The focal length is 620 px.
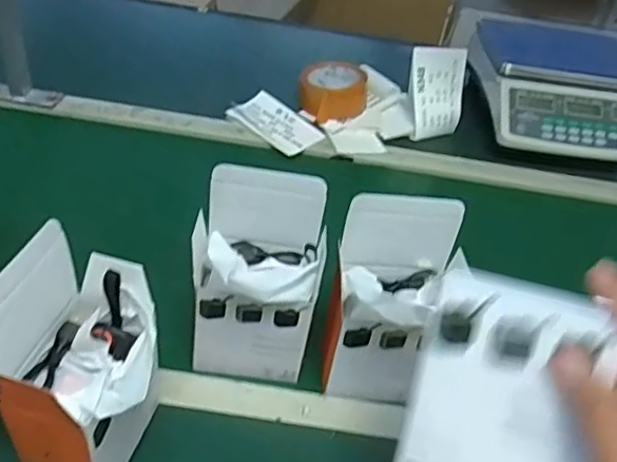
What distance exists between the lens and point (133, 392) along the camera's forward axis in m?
0.409

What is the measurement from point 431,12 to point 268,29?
1.853 feet

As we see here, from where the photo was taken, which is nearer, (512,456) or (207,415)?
(512,456)

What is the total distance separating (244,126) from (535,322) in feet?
1.979

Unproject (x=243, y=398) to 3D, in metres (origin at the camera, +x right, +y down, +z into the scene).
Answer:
(-0.057, 0.144, 0.536)

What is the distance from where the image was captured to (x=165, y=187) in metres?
1.082

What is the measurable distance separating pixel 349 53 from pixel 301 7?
39.8 centimetres

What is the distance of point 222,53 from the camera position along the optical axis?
136.0 centimetres

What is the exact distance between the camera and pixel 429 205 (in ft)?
1.661

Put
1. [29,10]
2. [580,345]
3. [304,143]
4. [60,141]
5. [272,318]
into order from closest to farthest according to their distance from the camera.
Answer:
[580,345] < [272,318] < [304,143] < [60,141] < [29,10]

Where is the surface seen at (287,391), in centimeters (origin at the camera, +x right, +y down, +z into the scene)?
(-1.9, 14.4, 55.5)

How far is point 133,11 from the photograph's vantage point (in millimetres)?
1261

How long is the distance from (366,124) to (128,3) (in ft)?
2.090

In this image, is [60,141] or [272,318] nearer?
[272,318]

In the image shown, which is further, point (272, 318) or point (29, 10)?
point (29, 10)

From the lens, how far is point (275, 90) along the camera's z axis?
1405 mm

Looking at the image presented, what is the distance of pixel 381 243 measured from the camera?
0.520 metres

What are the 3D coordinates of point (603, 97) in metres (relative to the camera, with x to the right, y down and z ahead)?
(0.425, -0.192, 0.891)

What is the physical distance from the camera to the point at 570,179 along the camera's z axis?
3.023ft

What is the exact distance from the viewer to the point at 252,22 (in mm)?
1353

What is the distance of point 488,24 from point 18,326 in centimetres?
86.4

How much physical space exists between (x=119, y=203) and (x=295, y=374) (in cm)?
64.8

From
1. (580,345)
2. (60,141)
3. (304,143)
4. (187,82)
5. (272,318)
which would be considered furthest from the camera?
(187,82)
